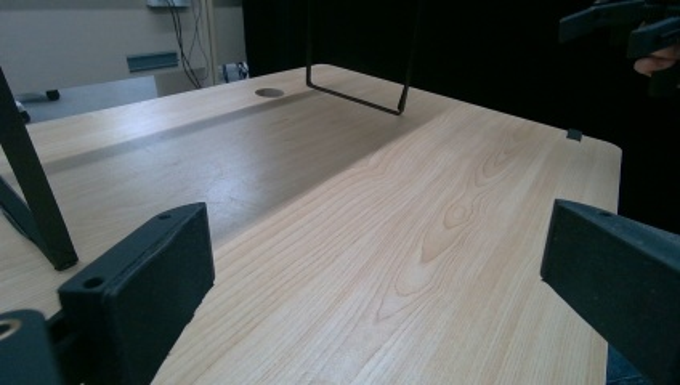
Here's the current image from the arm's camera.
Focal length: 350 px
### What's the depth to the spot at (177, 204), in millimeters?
341

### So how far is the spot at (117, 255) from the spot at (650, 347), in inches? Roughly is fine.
4

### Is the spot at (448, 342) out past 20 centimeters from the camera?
yes

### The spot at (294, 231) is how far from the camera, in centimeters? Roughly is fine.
32

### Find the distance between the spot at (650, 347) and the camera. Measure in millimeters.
68

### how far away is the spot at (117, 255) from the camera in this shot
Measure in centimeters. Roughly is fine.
7

